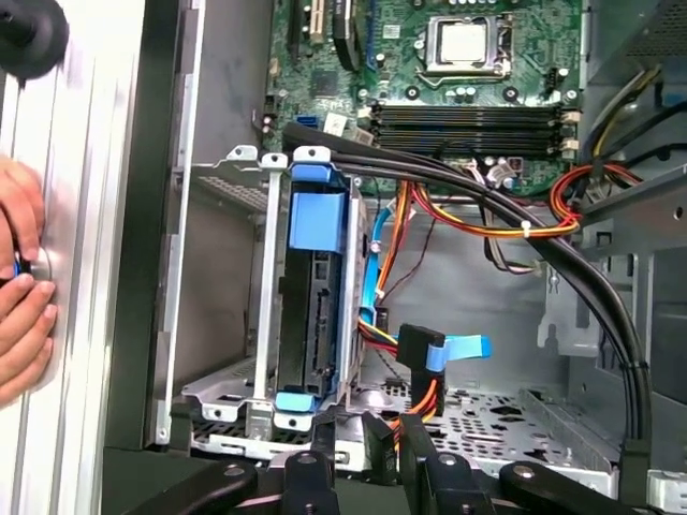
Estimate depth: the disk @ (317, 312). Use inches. 7.9
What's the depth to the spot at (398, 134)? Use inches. 13.1
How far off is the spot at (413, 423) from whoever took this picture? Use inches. 5.4
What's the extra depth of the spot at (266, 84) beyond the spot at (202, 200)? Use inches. 3.7
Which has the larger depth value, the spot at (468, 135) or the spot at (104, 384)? spot at (104, 384)
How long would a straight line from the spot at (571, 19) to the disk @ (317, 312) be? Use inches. 12.2
